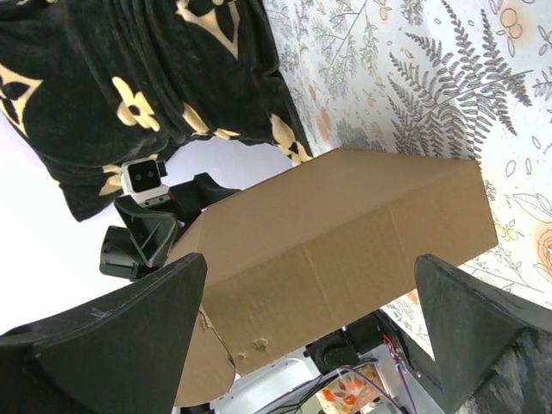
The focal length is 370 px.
Point column 251, row 238 further away than point column 67, row 273? Nope
In this picture, how far from the camera is point column 83, row 367 in centimetres? Around 7.2 cm
Distance of point column 279, row 122 from the lens in centimetres? Around 64.8 cm
Is point column 344, row 93 nearer to the point the photo was taken from than point column 68, row 266? Yep
